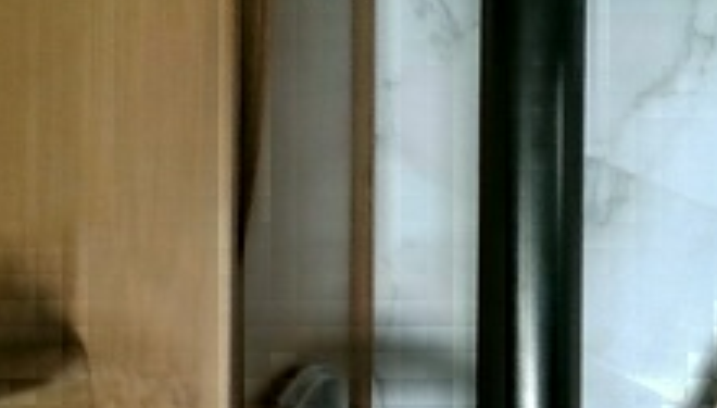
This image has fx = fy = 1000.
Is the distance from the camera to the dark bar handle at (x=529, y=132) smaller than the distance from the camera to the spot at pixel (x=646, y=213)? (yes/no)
Yes
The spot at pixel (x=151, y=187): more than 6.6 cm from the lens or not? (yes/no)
Yes
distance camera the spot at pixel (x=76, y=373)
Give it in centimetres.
That's 16.4 cm.
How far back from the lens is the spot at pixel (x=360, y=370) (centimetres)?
Roughly 27.3 cm from the viewpoint.
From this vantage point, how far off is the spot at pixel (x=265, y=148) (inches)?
Its depth is about 7.2 in.
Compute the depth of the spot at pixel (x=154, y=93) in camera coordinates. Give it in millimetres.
I'd say 166 mm.
